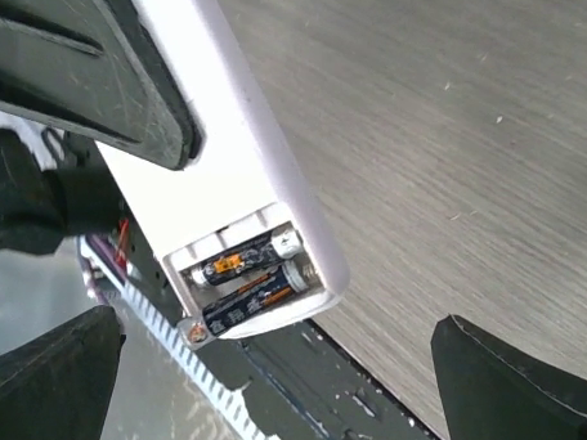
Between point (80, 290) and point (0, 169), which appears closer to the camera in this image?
point (0, 169)

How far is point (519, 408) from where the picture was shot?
0.298ft

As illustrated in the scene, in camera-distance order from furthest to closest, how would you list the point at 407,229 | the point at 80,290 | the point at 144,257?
the point at 80,290
the point at 144,257
the point at 407,229

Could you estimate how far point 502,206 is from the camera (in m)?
0.291

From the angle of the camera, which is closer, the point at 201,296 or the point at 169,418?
the point at 201,296

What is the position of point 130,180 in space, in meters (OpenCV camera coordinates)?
(-0.048, -0.011, 0.165)

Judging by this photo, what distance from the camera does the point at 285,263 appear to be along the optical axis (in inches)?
6.20

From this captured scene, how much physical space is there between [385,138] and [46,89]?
0.698 ft

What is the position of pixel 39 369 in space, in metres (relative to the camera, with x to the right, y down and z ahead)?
(-0.045, 0.026, 0.095)

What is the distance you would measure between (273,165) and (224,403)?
0.343 metres

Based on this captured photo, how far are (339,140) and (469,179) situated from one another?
0.089m

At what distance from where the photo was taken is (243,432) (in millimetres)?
434

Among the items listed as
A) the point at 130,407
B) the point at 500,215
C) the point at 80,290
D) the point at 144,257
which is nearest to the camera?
the point at 500,215

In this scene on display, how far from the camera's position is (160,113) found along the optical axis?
14.7 centimetres

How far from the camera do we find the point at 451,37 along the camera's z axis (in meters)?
0.301

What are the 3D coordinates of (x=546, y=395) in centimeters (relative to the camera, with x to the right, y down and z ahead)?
(3.9, 2.7, 8.4)

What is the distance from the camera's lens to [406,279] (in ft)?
1.085

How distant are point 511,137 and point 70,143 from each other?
1.373 ft

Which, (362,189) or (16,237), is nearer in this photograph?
(362,189)

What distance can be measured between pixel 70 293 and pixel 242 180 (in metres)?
0.508

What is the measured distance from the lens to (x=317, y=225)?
0.155 m

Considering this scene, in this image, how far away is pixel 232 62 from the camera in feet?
0.481

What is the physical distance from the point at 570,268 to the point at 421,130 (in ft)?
0.352
